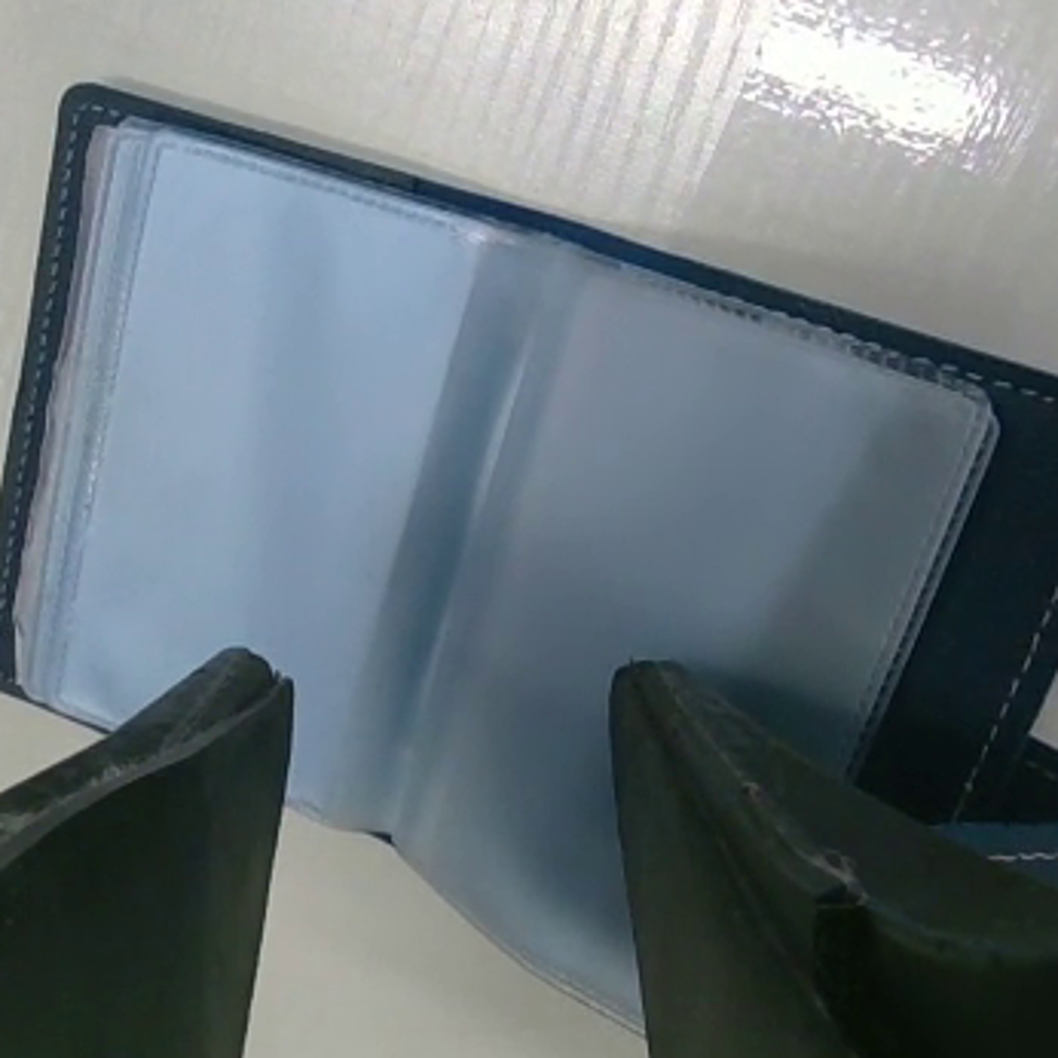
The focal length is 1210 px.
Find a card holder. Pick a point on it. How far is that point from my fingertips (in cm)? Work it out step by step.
Where the fingertips would meet: pixel (460, 692), depth ≈ 14.9 cm
Card holder: pixel (506, 509), depth ≈ 17.3 cm
Ahead = object depth − fingertip depth = 17.3 − 14.9 = 2.4 cm
Right of the fingertips ≈ 0.6 cm
Down from the fingertips ≈ -2.3 cm
Straight-line distance = √(ahead² + right² + down²) = √(2.4² + 0.6² + (-2.3)²) = 3.4 cm
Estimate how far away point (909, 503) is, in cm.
15.5
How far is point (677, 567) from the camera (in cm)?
16.7
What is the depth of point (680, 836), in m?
0.108
